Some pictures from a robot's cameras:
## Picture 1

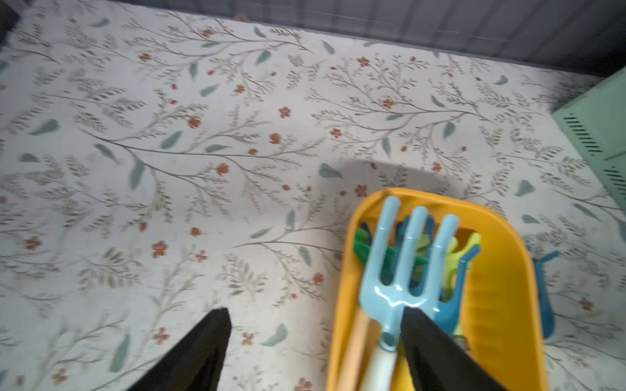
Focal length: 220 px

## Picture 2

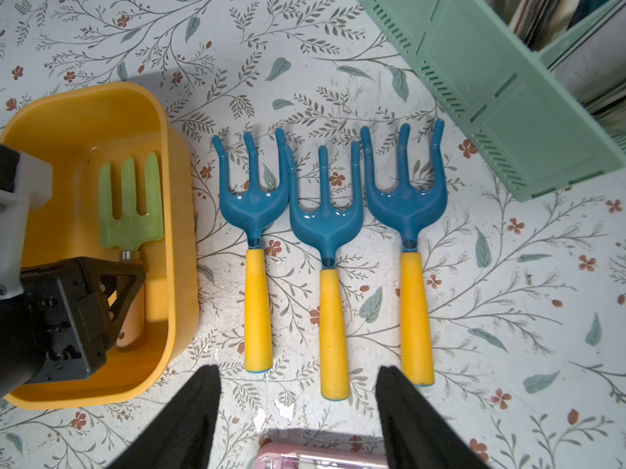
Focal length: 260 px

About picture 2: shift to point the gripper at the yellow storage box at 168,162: 4.5 inches to the left, 1.4 inches up
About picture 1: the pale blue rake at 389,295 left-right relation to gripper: Right
